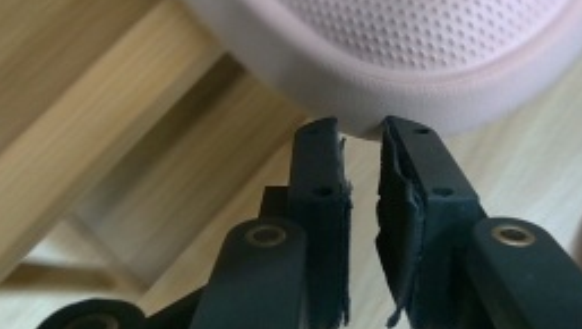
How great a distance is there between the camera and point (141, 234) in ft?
1.039

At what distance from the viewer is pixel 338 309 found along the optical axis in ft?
0.296

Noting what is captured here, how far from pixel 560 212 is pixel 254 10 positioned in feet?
0.848

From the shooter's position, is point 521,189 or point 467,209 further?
point 521,189

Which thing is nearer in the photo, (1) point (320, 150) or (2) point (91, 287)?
(1) point (320, 150)

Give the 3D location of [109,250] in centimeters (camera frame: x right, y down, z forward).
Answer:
(-11.2, 5.4, 31.5)

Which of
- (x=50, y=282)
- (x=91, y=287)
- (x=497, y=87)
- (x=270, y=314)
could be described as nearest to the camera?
(x=270, y=314)

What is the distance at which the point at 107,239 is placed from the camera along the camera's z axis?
318mm

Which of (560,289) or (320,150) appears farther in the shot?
(320,150)

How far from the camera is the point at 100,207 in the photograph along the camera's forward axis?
0.324m

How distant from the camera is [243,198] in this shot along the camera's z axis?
31.5cm

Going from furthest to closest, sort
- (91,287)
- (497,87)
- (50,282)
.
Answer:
(91,287) → (50,282) → (497,87)

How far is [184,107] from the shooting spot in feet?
1.103

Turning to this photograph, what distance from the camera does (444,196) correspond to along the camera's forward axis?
3.25 inches

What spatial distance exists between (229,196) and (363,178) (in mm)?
86

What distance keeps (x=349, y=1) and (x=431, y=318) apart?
3.60 inches

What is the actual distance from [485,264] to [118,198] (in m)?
0.290

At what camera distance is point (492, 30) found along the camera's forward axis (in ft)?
0.430

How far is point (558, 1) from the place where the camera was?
5.36 inches

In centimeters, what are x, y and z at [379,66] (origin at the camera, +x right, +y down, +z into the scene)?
(2.2, -2.4, 12.3)

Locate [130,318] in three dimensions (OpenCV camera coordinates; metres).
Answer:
(-0.021, 0.020, 0.065)

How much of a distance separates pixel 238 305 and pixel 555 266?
4.4cm

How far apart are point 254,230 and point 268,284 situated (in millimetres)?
15
